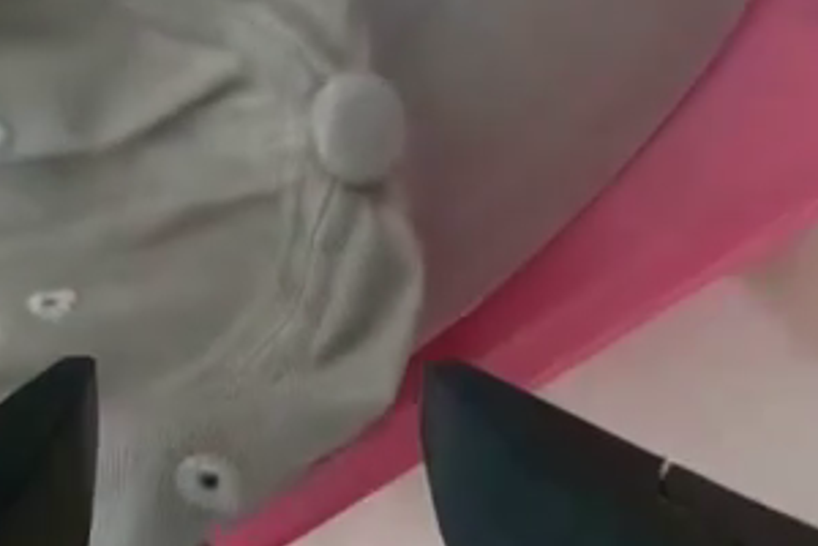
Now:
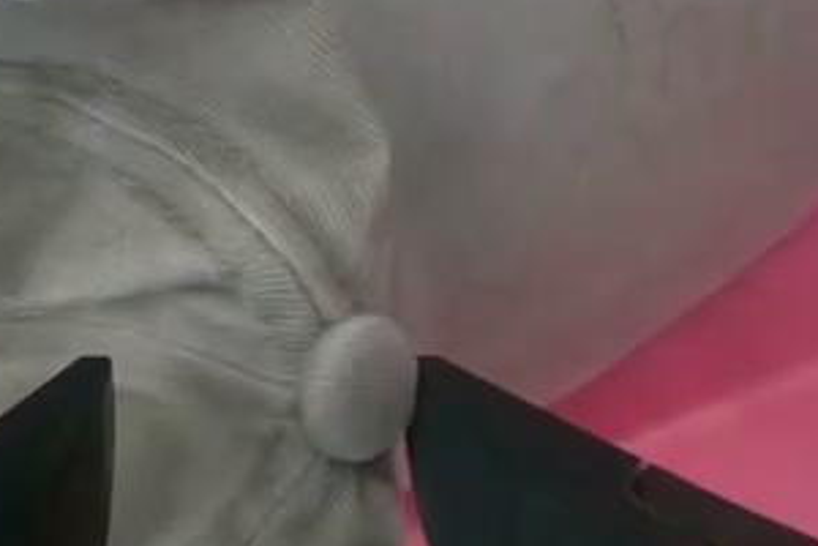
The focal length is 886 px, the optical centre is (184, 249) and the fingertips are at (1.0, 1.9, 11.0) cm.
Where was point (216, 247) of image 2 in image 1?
[235, 45]
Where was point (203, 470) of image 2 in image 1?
[260, 248]
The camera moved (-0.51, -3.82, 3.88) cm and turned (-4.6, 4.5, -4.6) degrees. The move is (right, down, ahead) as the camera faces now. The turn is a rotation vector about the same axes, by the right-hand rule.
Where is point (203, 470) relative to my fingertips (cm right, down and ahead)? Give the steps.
Same point in image 1: (260, 248)
Lens distortion: small
Corrected for the turn = (260, 248) rotated by (4.6, -4.5, 4.6) degrees = (193, 180)
Parallax in y = 180 - 470 = -290 px
Pixels from centre = 180 - 249 = -69 px
Depth = (focal length · move down - pixels from centre · move ahead) / parallax = (886 · (-3.82) - (-69) · 3.88) / (-290) = (-3384.52 - (-267.72)) / (-290) = -3116.8 / (-290) = 10.7 cm
Right of the camera = (x - centre x) · depth / focal length = (203 - 184) · 10.7 / 886 = 0.2 cm
Down from the camera = (y - centre y) · depth / focal length = (470 - 249) · 10.7 / 886 = 2.7 cm
Offset = (right, down, depth) - fingertips = (0.2, 2.7, 10.7) - (1.0, 1.9, 11.0) = (-0.8, 0.8, -0.3) cm
Is that point where the fingertips would close? yes
